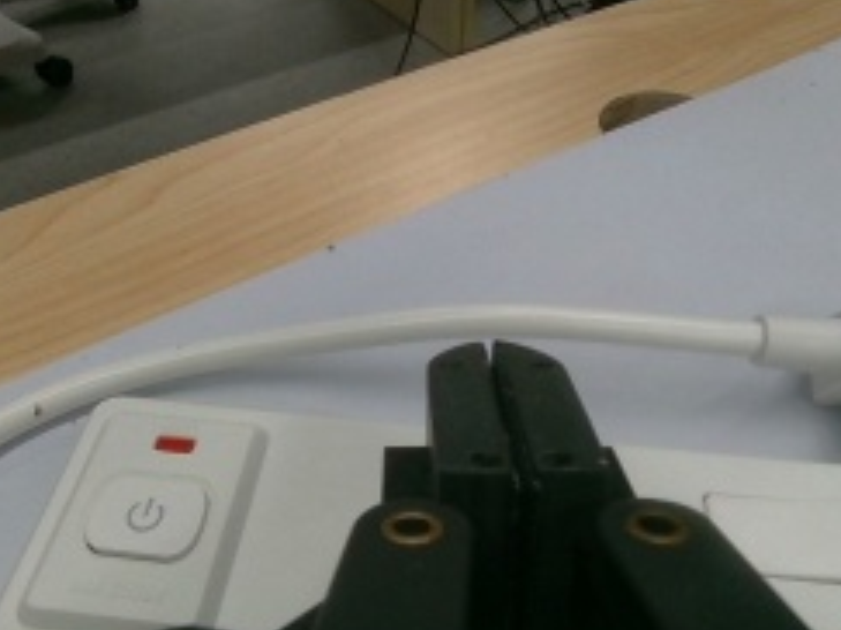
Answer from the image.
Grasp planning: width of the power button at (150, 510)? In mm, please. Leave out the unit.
17

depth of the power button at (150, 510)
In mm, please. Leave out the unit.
117

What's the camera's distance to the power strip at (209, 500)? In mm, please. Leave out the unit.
120

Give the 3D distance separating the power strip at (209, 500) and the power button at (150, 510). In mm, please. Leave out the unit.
9

